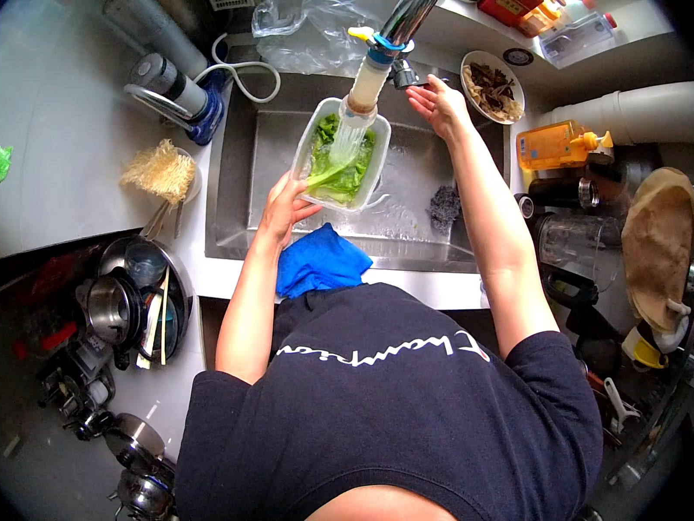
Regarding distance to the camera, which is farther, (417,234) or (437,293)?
(417,234)

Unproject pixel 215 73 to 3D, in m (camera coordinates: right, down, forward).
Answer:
(-0.243, -0.349, 0.365)

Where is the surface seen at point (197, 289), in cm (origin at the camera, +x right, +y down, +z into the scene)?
(-30.0, 6.2, 47.8)

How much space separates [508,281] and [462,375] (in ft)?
0.42

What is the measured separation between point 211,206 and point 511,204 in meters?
0.49

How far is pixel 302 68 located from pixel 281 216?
295 mm

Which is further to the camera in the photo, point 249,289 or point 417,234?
point 417,234

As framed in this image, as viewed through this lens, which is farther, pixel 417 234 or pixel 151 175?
pixel 417 234

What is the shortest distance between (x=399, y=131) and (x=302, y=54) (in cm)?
36.6

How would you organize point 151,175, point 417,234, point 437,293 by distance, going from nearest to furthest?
point 151,175, point 437,293, point 417,234

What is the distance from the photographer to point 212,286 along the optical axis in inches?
19.09

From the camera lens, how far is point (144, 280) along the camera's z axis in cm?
40.3

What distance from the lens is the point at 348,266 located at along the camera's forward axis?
1.600 ft

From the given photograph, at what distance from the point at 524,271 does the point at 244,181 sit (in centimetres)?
62.5

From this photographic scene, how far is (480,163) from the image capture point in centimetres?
29.9

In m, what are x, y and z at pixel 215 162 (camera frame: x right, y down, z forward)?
(-0.245, -0.182, 0.433)

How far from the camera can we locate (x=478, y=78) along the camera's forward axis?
0.42m

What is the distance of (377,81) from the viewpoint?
0.22 metres

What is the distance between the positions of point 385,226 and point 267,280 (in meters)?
0.43

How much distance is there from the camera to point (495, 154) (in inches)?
25.65

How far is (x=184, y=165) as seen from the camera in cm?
34.0

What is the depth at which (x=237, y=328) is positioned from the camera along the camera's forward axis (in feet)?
1.06

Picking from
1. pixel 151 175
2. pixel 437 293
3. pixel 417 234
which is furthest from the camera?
pixel 417 234
